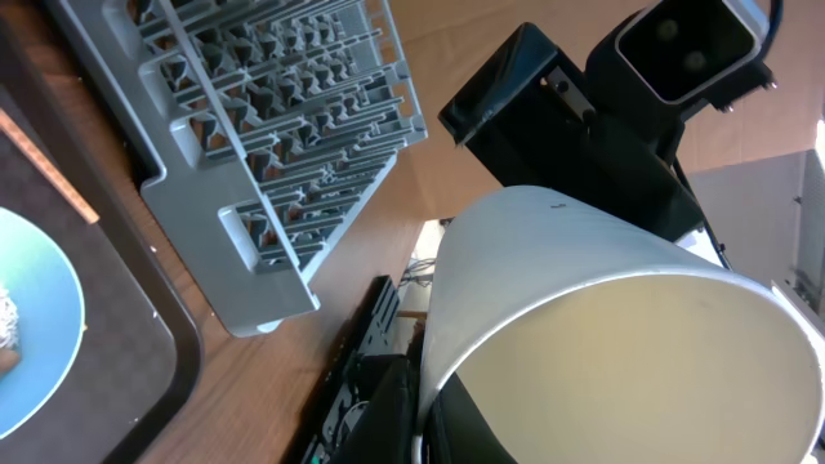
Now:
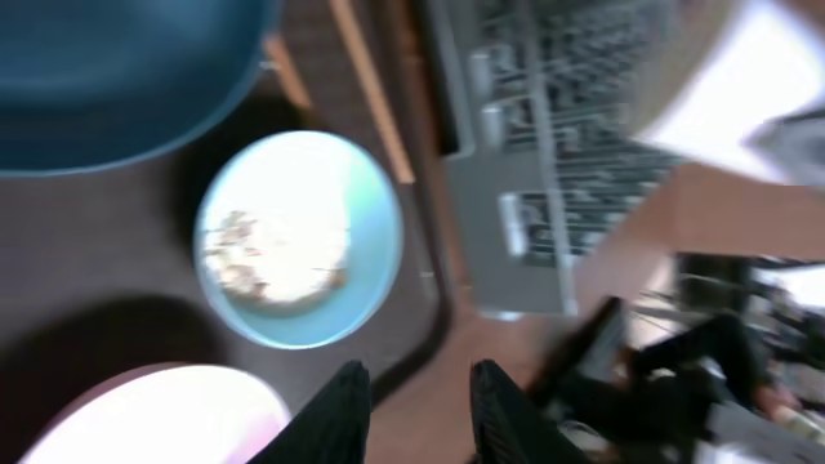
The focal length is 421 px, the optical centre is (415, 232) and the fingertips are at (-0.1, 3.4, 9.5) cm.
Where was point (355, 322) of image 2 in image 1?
[44, 401]
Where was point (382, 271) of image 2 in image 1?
[77, 331]
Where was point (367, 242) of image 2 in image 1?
[43, 304]
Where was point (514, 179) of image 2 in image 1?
[226, 194]
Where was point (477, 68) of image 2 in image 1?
[148, 86]
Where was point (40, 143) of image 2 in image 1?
out of view
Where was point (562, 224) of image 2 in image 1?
[281, 228]
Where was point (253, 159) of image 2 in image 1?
out of view
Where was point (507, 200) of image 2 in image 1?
[225, 215]
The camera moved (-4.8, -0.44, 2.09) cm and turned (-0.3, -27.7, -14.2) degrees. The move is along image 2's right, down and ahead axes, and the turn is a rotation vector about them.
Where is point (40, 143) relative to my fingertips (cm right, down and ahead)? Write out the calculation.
Match in image 1: out of view, so can't triangulate
Depth ≈ 16.5 cm
Right of the camera ≈ -14.9 cm
Down from the camera ≈ -3.6 cm
From the fingertips = (right, down, depth) - fingertips = (-14.9, -3.6, 16.5) - (-0.1, 3.4, 9.5) = (-14.8, -7.0, 7.0) cm
Is that point where the fingertips would close? no
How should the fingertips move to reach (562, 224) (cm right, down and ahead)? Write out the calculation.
Match in image 1: (281, 228)
Lens distortion: small
Corrected for the turn = (281, 228) rotated by (0.3, 27.7, 14.2) degrees = (493, 219)
Shift in x = 493 - 562 = -69 px
Pixels from centre = 493 - 415 = 78 px
Depth = (focal length × move right - pixels from centre × move ahead) / shift = (421 × (-4.8) - 78 × 2.09) / (-69) = (-2020.8 - 163.02) / (-69) = -2183.82 / (-69) = 31.6 cm
Right of the camera = (x - centre x) × depth / focal length = (562 - 415) × 31.6 / 421 = 11.0 cm
Down from the camera = (y - centre y) × depth / focal length = (224 - 232) × 31.6 / 421 = -0.6 cm
From the fingertips = (right, down, depth) - fingertips = (11.0, -0.6, 31.6) - (-0.1, 3.4, 9.5) = (11.1, -4.0, 22.1) cm
Is that point where the fingertips would close? no
